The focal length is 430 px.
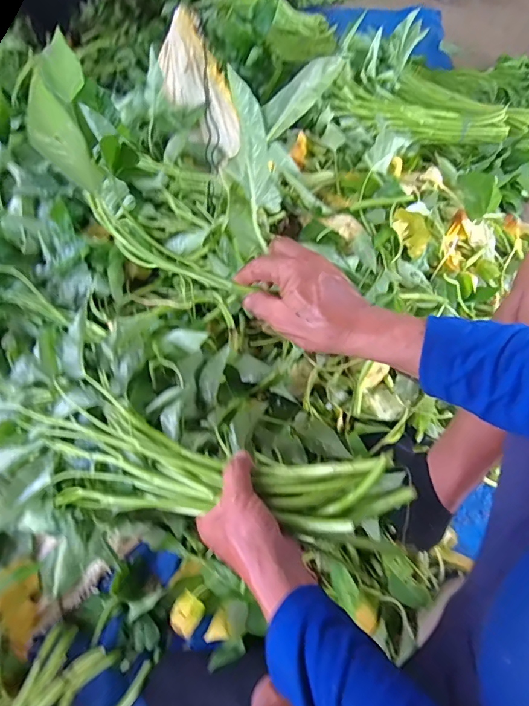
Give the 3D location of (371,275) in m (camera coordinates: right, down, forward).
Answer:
(0.194, -0.140, 0.791)

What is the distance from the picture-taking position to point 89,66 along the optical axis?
52.81 inches

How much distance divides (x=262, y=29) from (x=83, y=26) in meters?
0.649

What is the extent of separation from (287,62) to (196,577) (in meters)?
1.334

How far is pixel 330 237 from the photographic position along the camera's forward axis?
81.8 cm

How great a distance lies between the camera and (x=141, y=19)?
4.500 feet

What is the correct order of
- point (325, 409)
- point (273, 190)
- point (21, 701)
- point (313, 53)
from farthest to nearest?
point (313, 53) > point (325, 409) > point (21, 701) > point (273, 190)

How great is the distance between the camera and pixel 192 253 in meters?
0.764

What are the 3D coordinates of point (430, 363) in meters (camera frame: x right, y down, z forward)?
(0.145, 0.009, 0.379)

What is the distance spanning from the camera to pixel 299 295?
0.403 meters

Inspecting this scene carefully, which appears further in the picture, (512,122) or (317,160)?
(512,122)

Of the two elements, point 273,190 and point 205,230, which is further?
point 205,230

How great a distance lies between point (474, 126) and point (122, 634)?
50.57 inches

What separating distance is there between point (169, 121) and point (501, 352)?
84.1cm

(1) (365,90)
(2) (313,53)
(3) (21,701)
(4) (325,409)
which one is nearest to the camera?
(3) (21,701)

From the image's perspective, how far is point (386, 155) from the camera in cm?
90.7

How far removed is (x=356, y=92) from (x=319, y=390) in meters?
0.768

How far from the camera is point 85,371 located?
1.920 ft

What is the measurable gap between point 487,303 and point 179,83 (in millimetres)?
799

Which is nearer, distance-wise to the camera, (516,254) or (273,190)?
(273,190)

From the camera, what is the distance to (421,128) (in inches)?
42.64

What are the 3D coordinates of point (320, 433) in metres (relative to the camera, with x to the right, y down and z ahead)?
(0.092, 0.132, 0.717)

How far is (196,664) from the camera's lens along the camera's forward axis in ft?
1.987
